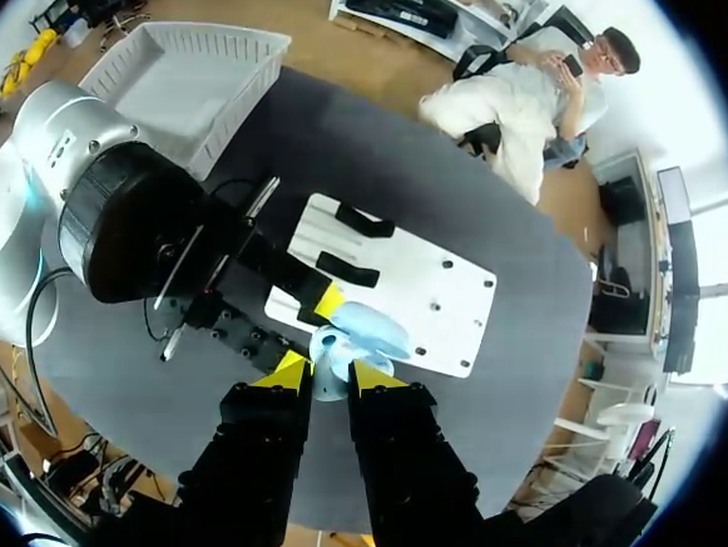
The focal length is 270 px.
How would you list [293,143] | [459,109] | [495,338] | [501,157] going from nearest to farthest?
1. [293,143]
2. [495,338]
3. [459,109]
4. [501,157]

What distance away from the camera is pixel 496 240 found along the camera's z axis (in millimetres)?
391

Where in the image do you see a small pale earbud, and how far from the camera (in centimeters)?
(326, 353), 12.3 centimeters

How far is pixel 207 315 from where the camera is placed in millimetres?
128

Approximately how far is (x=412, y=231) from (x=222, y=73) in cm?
39.9

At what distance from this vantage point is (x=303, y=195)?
31.5 cm

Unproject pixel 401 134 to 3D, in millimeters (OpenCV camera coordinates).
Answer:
(61, -209, 362)

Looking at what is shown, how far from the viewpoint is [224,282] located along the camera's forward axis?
281 millimetres

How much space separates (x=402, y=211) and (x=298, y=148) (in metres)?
0.163

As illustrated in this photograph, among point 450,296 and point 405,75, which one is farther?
point 405,75

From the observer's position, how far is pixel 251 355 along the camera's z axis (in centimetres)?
13.3

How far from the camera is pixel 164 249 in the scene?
8.5 cm

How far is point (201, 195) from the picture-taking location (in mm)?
111

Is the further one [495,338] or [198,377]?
[495,338]

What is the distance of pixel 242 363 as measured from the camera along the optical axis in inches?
10.96

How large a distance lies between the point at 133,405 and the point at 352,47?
1902 millimetres

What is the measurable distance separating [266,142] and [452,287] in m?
0.322

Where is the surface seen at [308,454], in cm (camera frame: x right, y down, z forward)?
(-6.7, 24.3, 28.8)
